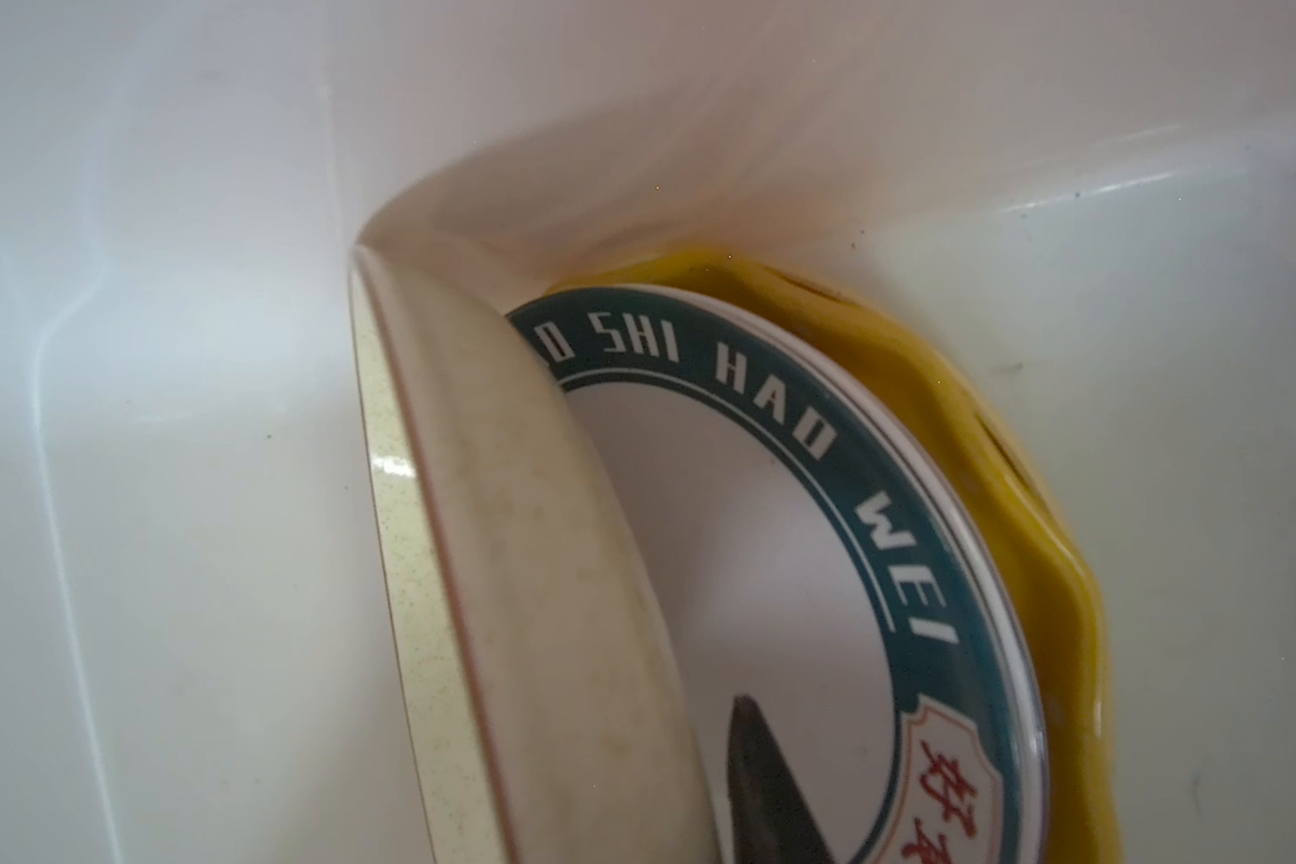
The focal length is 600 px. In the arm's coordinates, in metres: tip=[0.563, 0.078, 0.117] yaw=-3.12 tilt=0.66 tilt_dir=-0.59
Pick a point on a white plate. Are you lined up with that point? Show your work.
White plate: at (777, 536)
Spot straight below the gripper: (786, 611)
Error right in the image ≈ -0.002 m
Error up in the image ≈ 0.017 m
Image right, in the arm's axes = (cos(yaw), sin(yaw)) = (cos(-3.12), sin(-3.12)) = (-1.000, -0.022)
Image up, in the arm's axes = (-sin(yaw), cos(yaw)) = (0.022, -1.000)
Move = error right × image right + error up × image up = -0.002 × (-1.000, -0.022) + 0.017 × (0.022, -1.000) = (0.002, -0.017) m
New position = tip + move = (0.563, 0.078) + (0.002, -0.017) = (0.565, 0.061) m
Distance to move = √(0.002² + (-0.017)²) = 0.017 m
Lined up (within 0.02 m)? 0.017 < 0.02, so yes
